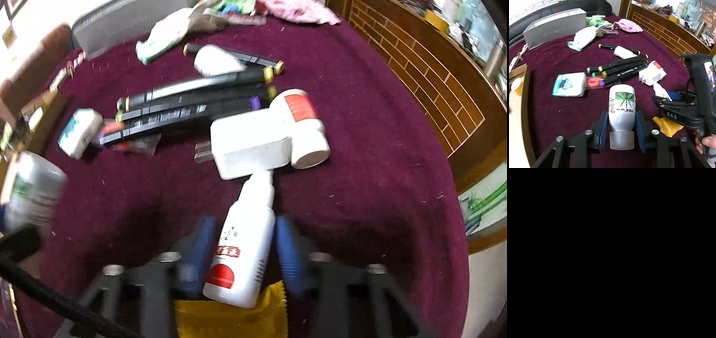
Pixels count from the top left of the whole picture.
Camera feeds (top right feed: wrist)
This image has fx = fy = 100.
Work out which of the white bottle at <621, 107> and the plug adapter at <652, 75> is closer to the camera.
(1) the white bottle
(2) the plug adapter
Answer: (1) the white bottle
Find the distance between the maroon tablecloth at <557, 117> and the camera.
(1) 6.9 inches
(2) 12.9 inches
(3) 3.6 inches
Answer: (1) 6.9 inches
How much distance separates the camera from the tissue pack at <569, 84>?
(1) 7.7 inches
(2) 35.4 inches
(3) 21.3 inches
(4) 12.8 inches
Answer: (1) 7.7 inches
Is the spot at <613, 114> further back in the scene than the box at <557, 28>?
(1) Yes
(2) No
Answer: (2) No
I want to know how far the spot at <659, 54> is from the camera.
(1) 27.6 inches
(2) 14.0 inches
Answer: (2) 14.0 inches
